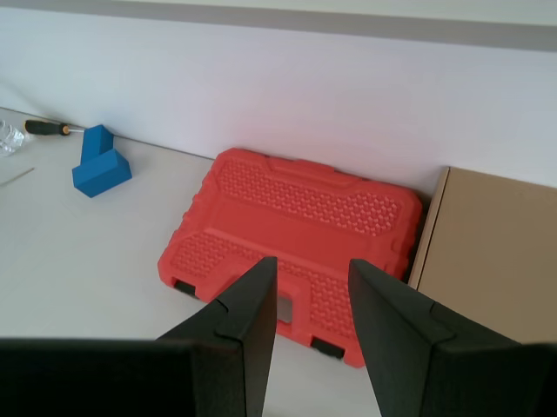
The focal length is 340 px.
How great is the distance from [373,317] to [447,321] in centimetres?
2.1

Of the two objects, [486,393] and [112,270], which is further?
[112,270]

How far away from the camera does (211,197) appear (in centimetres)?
48.3

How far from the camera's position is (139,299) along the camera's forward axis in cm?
48.3

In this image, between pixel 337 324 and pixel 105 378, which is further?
pixel 337 324

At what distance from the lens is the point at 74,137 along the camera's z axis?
68.3 cm

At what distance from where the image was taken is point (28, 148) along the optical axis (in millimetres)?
695

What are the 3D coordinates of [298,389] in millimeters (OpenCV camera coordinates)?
(16, 206, 384)

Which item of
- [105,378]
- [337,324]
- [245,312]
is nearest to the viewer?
[105,378]

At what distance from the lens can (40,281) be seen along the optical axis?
0.534m

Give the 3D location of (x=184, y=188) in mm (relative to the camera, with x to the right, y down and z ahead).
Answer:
(-166, -36, 564)

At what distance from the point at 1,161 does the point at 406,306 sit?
883 mm

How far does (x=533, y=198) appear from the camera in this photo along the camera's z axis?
0.345 meters

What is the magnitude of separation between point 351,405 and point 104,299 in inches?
14.68

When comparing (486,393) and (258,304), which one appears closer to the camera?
(486,393)

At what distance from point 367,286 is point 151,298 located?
459 mm

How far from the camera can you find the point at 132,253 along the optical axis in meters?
0.522

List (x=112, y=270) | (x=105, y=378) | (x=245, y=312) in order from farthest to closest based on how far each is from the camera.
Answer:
(x=112, y=270) → (x=245, y=312) → (x=105, y=378)

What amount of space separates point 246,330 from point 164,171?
1.894 feet

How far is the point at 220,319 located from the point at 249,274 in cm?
2.5

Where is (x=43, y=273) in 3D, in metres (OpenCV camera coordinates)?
(-0.390, 0.102, 0.540)

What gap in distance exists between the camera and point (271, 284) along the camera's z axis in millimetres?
85

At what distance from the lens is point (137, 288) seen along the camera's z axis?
1.612ft
